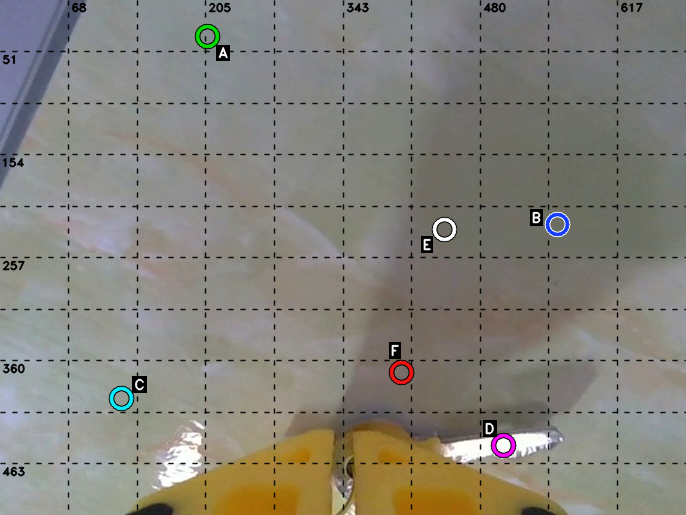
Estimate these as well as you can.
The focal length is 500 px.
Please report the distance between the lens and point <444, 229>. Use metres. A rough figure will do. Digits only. 0.09
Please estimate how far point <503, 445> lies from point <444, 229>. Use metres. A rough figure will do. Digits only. 0.04
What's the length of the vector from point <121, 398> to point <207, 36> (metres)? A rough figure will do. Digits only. 0.07
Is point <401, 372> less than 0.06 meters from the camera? No.
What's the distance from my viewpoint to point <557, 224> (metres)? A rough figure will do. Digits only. 0.09
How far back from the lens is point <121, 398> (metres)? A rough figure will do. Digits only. 0.09
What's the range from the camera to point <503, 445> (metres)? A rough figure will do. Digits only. 0.10
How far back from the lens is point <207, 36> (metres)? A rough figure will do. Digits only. 0.09
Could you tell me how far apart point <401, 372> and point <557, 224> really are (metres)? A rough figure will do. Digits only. 0.04
